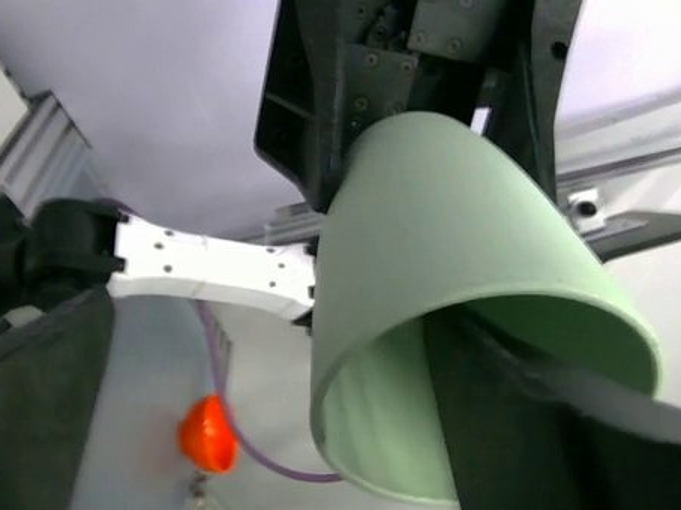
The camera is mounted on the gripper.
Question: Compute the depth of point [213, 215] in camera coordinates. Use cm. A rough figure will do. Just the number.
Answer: 85

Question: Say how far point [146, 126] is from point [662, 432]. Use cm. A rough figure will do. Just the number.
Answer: 75

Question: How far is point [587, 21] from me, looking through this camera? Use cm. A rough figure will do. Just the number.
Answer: 70

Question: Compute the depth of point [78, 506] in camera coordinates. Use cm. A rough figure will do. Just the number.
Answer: 60

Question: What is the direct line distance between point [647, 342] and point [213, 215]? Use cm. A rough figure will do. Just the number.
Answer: 78

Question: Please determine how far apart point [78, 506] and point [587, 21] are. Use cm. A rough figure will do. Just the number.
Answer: 78

